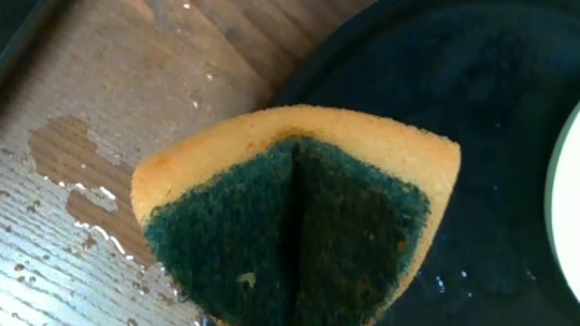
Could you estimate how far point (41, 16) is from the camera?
0.21 metres

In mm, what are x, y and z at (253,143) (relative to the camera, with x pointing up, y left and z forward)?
(3, 6, 79)

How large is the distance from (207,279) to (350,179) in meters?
0.03

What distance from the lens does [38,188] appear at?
21.5 centimetres

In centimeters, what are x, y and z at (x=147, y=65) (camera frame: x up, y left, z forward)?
(4.6, 6.8, 22.6)

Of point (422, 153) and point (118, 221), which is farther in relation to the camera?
point (118, 221)

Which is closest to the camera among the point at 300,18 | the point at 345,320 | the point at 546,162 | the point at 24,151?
the point at 345,320

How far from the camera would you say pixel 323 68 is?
0.23 meters

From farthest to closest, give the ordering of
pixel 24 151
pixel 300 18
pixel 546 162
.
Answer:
pixel 546 162 > pixel 300 18 > pixel 24 151

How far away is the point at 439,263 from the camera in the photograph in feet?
0.86

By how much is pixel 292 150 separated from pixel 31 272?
18.7 centimetres

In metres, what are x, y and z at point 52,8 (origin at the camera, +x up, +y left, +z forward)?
(0.069, 0.107, 0.212)

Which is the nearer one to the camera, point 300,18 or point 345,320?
point 345,320

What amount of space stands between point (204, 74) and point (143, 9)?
4.1 cm

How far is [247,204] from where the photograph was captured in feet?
0.24

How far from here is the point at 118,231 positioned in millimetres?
224

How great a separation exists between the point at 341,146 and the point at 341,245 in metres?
0.02

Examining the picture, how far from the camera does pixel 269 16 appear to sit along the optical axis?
0.24 metres

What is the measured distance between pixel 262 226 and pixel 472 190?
8.69 inches

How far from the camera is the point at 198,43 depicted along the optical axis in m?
0.23

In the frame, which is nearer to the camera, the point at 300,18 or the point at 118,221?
the point at 118,221

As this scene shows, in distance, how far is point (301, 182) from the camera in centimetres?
7.8

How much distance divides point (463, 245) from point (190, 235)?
0.23 meters
